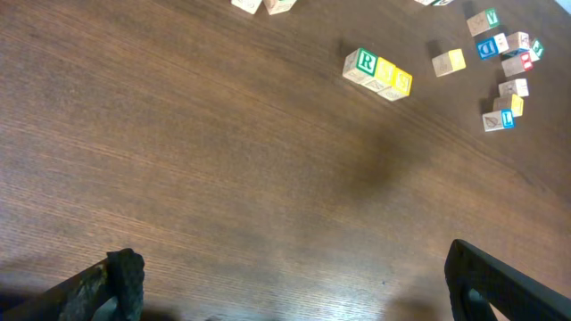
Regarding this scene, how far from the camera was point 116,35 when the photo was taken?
0.28 metres

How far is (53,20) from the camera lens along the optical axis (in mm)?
265

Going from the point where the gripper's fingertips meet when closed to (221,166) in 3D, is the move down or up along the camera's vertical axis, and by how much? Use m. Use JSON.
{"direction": "up", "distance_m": 0.028}

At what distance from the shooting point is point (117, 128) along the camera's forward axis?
280 millimetres

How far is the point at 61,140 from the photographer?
0.26m

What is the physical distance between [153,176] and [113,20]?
16.1 centimetres

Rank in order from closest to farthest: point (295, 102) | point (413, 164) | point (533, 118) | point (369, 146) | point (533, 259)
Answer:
1. point (295, 102)
2. point (369, 146)
3. point (413, 164)
4. point (533, 259)
5. point (533, 118)

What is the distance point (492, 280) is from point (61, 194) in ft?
1.04

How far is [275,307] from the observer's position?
331mm

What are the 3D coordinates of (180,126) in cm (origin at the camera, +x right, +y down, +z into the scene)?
(-11.0, -3.7, 30.3)

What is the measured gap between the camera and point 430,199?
1.435 ft

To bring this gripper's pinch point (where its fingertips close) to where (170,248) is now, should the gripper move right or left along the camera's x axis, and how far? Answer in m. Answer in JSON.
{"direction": "left", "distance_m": 0.115}

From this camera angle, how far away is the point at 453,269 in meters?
0.09

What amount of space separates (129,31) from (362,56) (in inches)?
10.48

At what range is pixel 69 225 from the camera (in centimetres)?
26.0

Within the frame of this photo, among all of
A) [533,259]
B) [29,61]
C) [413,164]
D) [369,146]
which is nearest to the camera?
[29,61]

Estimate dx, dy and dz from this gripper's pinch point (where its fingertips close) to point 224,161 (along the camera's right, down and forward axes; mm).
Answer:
(-66, -33, 224)

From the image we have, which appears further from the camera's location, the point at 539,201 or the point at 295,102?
the point at 539,201

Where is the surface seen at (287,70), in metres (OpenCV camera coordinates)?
(0.003, -0.111, 0.357)

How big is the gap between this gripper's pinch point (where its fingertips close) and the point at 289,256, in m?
0.26

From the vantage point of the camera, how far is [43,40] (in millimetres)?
261

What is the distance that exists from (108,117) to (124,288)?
245mm

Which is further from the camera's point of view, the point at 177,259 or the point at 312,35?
the point at 312,35

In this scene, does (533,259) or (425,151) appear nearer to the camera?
(425,151)

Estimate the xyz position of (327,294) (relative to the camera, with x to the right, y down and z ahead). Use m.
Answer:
(0.053, 0.166, 0.359)

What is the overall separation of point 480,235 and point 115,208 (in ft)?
1.75

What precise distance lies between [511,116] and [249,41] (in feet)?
1.48
